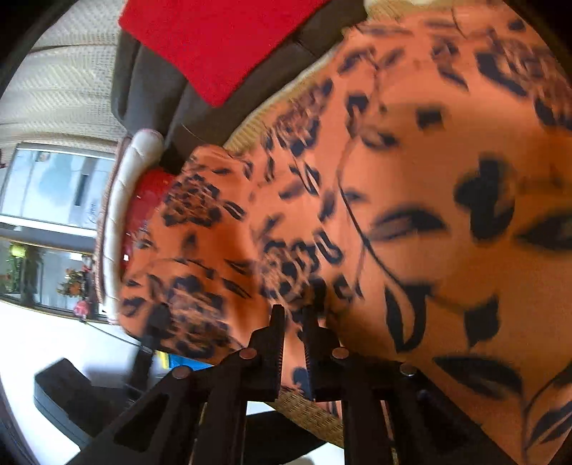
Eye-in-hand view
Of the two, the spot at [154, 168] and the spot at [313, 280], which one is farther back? spot at [154, 168]
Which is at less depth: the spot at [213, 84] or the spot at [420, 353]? spot at [420, 353]
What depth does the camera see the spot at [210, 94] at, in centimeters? 37.6
